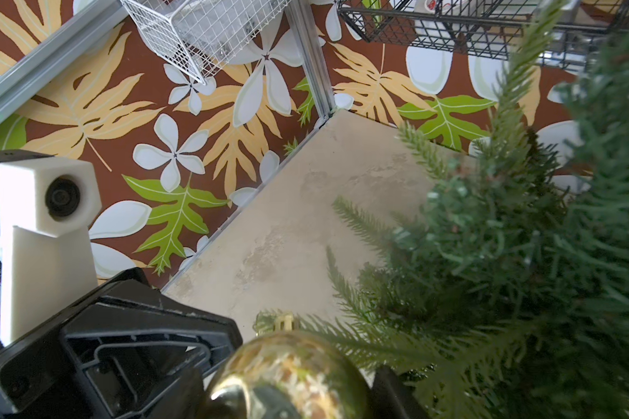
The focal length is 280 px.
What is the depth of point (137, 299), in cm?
14.9
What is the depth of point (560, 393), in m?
0.097
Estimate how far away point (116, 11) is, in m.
0.390
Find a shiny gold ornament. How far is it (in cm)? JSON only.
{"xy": [284, 414], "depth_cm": 6.9}
